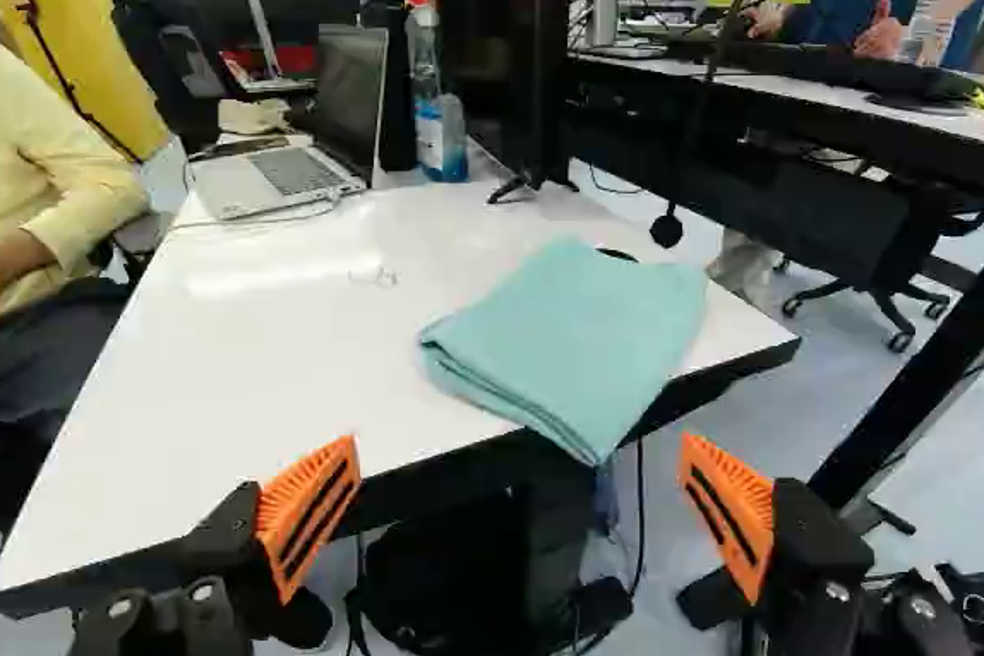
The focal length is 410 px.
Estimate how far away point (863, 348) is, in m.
1.584
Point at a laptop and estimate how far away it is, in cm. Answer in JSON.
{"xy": [299, 170], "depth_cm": 71.7}
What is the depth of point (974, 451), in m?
1.216
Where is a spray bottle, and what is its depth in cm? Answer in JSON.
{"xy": [438, 100], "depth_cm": 64.1}
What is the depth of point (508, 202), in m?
0.636
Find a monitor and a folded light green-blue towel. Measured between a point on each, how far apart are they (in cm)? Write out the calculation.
Monitor: pixel (506, 57), depth ~ 54.2 cm
Folded light green-blue towel: pixel (576, 341), depth ~ 35.6 cm
Offset across the image ~ 38.9 cm
Depth offset = 54.2 - 35.6 = 18.6 cm
Total distance = sqrt(offset across the image**2 + depth offset**2) = sqrt(38.9**2 + 18.6**2) = 43.1 cm
